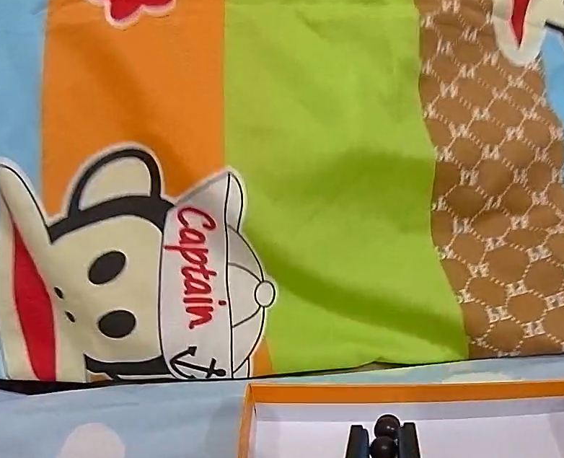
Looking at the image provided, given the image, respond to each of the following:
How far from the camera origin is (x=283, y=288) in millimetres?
309

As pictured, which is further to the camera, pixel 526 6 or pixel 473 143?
pixel 526 6

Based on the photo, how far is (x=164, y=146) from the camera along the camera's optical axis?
0.971ft

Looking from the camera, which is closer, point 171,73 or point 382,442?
point 382,442

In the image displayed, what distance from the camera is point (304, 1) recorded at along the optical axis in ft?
1.03

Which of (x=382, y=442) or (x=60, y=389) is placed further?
(x=60, y=389)

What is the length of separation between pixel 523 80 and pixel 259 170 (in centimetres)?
25.2

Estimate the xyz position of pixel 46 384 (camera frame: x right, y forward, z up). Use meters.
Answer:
(-0.182, 0.285, -0.102)

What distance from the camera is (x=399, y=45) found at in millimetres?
316

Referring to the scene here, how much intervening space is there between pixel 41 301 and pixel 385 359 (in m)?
0.25

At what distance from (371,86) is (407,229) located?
11.0 cm

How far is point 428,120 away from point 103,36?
9.70 inches

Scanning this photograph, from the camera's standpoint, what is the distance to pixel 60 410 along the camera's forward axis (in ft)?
0.80

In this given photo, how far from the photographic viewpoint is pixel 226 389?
25.4cm

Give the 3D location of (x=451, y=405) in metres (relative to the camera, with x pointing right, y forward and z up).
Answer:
(0.096, 0.228, -0.101)

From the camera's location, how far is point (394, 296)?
299 mm

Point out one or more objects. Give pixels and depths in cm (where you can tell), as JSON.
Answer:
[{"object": "striped cartoon-monkey blanket", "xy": [309, 141], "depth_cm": 30.2}, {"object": "black bead bracelet", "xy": [383, 452]}]

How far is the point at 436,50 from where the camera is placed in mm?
324
